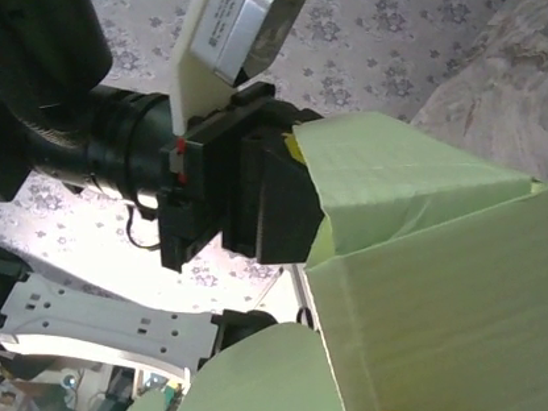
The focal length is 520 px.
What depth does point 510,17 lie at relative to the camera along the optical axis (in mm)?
609

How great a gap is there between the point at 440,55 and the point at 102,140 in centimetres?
57.4

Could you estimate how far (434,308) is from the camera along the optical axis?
0.086m

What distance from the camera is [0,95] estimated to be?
9.58 inches

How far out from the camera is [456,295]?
0.086 meters

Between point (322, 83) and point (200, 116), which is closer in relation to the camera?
point (200, 116)

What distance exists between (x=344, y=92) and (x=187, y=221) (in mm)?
537

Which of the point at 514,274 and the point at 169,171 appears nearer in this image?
the point at 514,274

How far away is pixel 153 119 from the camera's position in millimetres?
251

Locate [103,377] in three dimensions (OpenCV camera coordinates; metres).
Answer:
(-0.455, 0.459, 1.349)

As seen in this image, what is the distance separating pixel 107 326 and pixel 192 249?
0.269 metres

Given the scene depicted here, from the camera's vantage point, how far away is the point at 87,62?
0.792 ft

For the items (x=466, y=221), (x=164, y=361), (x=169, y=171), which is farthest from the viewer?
(x=164, y=361)

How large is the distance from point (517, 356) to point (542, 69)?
503 mm

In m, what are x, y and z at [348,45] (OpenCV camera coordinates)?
(0.098, -0.209, 0.691)

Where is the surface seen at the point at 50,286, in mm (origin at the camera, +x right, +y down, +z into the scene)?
(-209, 76, 482)

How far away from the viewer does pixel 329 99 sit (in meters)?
0.718

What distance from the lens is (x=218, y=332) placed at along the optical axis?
0.468 m

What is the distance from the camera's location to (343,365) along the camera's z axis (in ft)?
0.290

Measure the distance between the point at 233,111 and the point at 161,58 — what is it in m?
0.477

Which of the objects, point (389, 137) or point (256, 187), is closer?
point (389, 137)

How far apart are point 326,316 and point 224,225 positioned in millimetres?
165

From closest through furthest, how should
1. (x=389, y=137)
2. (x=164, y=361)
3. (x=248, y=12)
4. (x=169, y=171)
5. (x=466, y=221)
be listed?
(x=466, y=221) → (x=389, y=137) → (x=248, y=12) → (x=169, y=171) → (x=164, y=361)
